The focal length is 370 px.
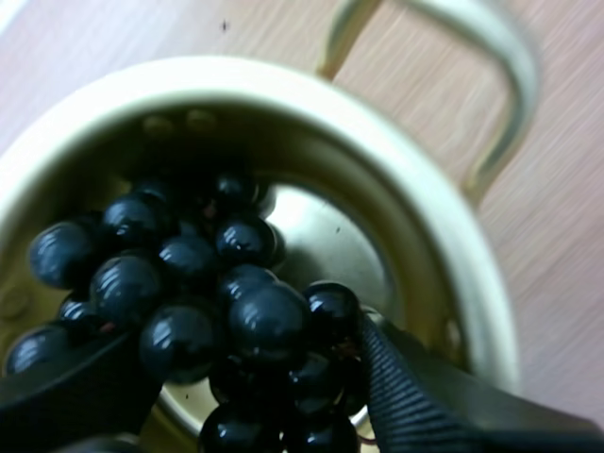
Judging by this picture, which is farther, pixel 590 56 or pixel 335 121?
pixel 590 56

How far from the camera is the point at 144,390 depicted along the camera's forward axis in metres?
0.103

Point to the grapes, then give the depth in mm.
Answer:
[265,321], 88 mm

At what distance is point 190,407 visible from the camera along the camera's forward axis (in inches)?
6.78

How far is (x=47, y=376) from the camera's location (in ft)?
0.236

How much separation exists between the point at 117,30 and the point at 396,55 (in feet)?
0.461

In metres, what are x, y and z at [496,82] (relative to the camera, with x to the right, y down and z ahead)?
(0.082, -0.063, 0.154)

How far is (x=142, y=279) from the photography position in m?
0.095

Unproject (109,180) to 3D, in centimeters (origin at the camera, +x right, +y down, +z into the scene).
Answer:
(-6.9, -1.8, 13.0)

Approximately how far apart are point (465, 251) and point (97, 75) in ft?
0.640

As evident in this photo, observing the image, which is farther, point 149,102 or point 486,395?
point 149,102

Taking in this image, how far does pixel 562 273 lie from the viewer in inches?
5.77

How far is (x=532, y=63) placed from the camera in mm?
151

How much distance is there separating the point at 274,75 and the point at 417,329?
0.104 meters

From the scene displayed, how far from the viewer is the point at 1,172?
108 mm

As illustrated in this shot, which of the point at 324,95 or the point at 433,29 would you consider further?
the point at 433,29

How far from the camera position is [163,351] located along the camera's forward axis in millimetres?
86

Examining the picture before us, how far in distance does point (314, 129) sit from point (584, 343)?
0.139 metres
